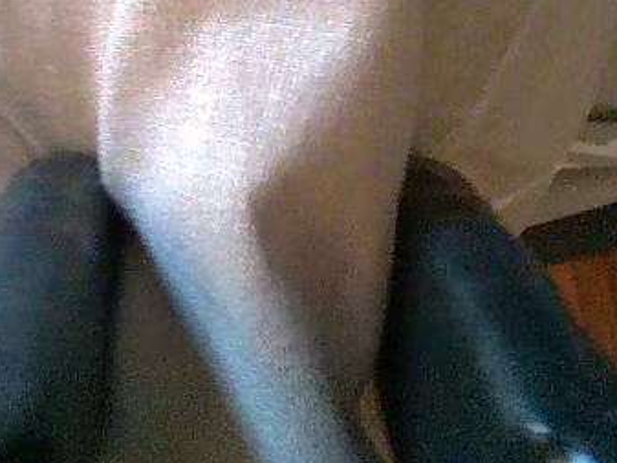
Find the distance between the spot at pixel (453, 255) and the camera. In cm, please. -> 6.9 cm, roughly.
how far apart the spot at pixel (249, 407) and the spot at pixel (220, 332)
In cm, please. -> Looks like 0.8 cm.
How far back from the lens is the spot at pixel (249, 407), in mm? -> Depth: 74 mm.
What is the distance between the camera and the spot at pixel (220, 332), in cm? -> It's roughly 7.2 cm from the lens.
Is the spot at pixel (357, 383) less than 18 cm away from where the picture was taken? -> Yes
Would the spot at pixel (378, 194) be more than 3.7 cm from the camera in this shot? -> Yes
